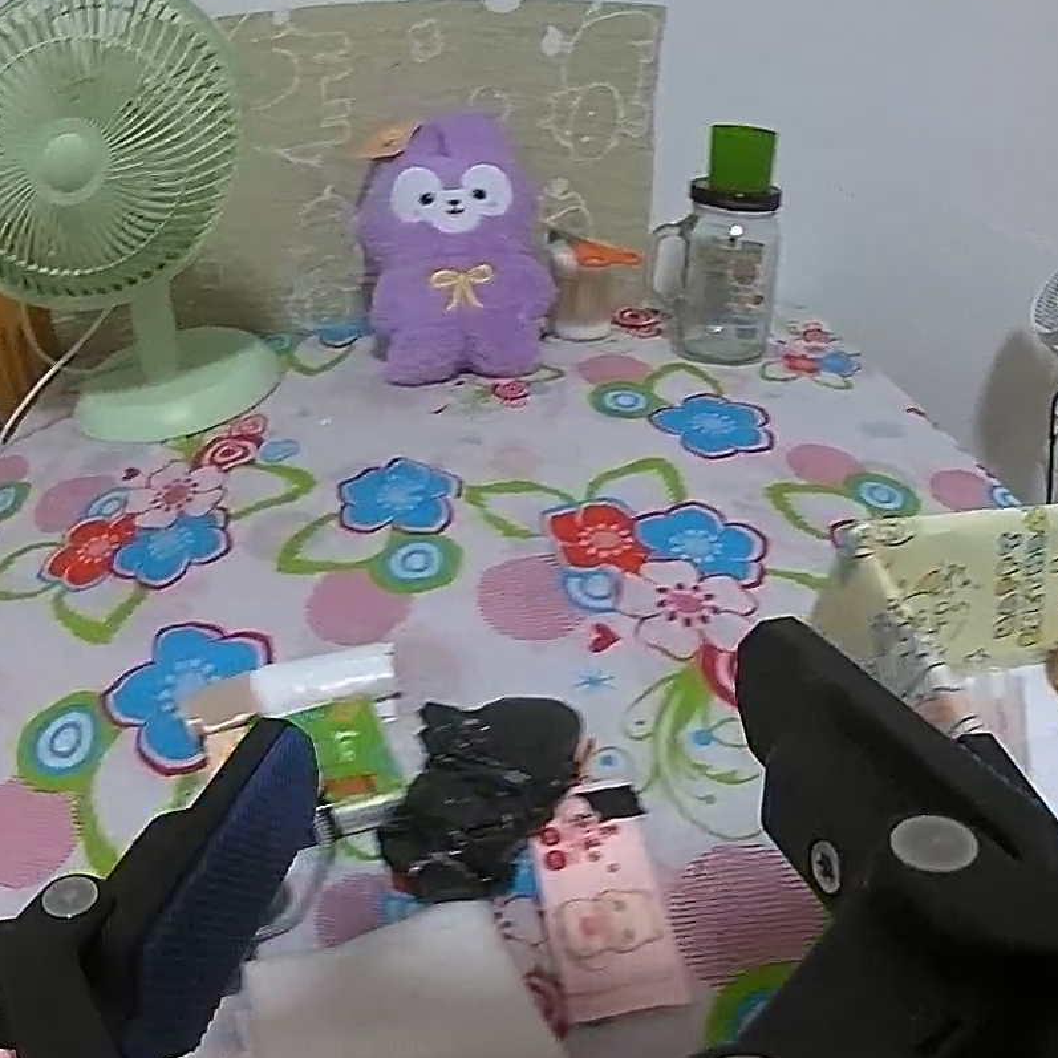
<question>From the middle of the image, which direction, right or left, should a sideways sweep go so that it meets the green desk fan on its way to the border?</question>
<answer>left</answer>
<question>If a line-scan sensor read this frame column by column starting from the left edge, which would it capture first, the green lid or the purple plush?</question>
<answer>the purple plush</answer>
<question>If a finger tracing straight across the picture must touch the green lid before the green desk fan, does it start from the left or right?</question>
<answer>right</answer>
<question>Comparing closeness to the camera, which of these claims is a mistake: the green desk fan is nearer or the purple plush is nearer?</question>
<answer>the purple plush is nearer</answer>
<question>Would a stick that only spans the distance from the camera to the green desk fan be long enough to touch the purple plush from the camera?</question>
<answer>no</answer>
